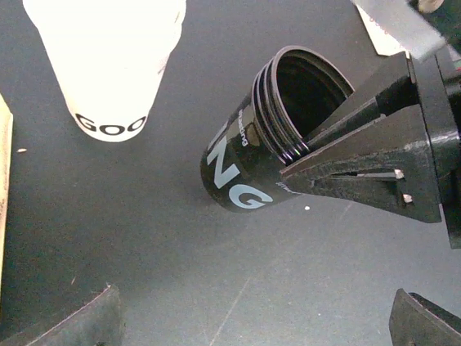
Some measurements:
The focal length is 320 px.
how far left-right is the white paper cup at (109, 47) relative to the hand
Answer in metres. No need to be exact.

left by 0.08 m

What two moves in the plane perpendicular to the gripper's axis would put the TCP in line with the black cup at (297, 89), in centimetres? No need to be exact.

right by 3 cm, up by 4 cm

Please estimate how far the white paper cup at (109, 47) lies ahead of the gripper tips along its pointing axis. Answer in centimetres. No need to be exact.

around 12 cm

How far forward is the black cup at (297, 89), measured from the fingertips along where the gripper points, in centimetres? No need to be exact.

around 16 cm

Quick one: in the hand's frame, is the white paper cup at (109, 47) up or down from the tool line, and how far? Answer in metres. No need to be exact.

up by 0.07 m

